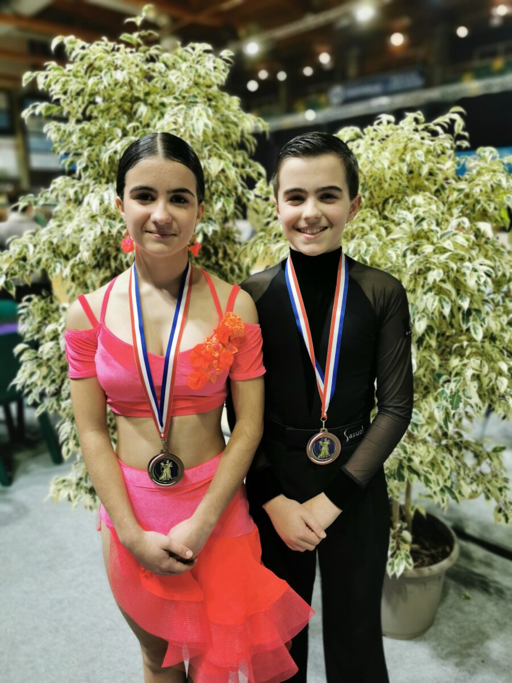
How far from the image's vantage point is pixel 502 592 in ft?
7.77

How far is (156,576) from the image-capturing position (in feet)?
3.94

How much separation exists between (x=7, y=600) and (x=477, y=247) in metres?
2.49

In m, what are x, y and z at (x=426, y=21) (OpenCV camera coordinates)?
(2.58, -4.85, 7.98)

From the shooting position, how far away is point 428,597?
2076 mm

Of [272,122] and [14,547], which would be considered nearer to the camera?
[14,547]

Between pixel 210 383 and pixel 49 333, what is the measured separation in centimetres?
126

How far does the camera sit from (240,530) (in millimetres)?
1251

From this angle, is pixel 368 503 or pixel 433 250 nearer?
pixel 368 503

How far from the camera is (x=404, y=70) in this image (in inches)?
316

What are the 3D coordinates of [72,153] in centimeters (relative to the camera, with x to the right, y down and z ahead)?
(-75, -77, 215)

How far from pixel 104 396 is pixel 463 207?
143 cm

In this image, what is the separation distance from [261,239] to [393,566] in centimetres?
130

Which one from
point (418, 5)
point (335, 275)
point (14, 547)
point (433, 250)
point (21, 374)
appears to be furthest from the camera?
point (418, 5)

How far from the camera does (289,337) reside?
4.15 ft

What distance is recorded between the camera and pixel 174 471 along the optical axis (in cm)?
118

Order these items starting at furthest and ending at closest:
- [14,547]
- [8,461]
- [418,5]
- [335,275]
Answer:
[418,5] → [8,461] → [14,547] → [335,275]

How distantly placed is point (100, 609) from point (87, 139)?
1.98 m

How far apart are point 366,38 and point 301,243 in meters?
9.28

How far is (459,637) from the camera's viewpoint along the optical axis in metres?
2.11

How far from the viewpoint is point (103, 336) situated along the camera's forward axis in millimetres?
1155

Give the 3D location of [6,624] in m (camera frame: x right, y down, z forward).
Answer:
(-1.07, 1.21, 2.25)

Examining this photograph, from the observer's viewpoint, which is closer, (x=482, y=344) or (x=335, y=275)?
(x=335, y=275)
